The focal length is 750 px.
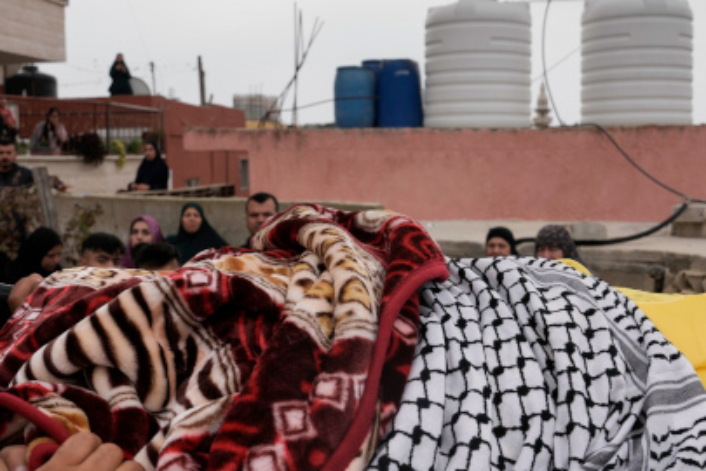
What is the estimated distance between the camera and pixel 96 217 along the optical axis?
8152mm

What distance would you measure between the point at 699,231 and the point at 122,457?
20.9 ft

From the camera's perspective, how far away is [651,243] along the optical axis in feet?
19.5

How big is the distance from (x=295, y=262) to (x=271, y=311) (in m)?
0.16

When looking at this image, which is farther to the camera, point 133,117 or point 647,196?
point 133,117

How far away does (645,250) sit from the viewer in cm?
546

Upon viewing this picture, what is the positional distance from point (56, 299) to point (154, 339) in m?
0.27

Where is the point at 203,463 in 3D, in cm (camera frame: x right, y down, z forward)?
(-20, 30, 97)

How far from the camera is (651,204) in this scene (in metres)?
7.76

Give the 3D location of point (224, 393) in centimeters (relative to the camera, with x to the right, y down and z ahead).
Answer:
(-18, 22, 104)

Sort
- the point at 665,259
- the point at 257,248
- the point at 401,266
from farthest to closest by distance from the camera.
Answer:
the point at 665,259 > the point at 257,248 > the point at 401,266

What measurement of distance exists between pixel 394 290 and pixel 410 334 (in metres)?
0.07

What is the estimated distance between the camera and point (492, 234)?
208 inches

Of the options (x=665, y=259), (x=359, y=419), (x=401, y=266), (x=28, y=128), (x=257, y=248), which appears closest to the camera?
(x=359, y=419)

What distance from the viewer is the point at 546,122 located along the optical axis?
8.37 metres

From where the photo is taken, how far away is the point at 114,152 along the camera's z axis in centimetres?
1615

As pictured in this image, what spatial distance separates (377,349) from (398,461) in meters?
0.15

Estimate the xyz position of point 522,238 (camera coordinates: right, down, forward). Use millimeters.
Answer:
(1366, 25, 6013)

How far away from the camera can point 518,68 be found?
27.6 ft

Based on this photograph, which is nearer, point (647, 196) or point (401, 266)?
point (401, 266)

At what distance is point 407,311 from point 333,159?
7.40 meters

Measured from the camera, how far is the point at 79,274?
131 cm

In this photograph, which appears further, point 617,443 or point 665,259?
point 665,259
